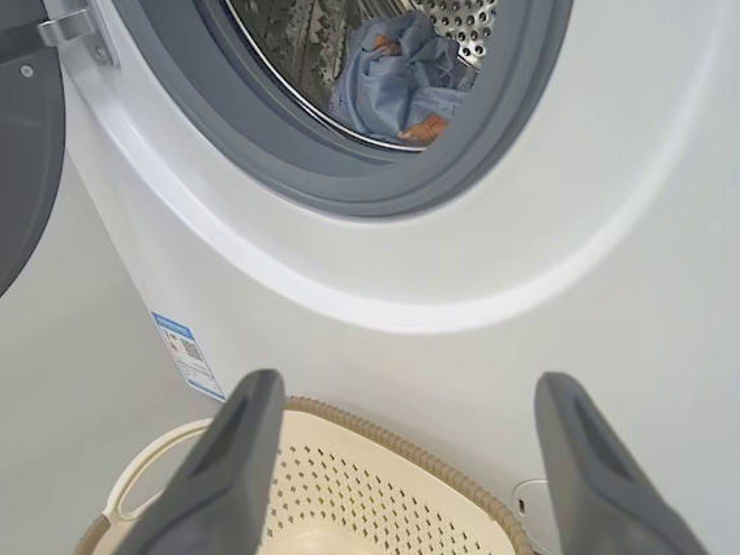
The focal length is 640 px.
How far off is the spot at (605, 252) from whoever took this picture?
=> 29.0 centimetres
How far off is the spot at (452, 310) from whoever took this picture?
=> 39.5 centimetres
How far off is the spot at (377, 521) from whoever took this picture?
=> 48.5 centimetres
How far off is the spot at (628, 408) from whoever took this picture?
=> 32.8 centimetres
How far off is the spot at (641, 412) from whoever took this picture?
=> 32.3 centimetres
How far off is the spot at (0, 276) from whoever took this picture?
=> 49.8 centimetres
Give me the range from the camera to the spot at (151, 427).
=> 67.3 centimetres
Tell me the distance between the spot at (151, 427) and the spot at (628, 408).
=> 51.0 centimetres
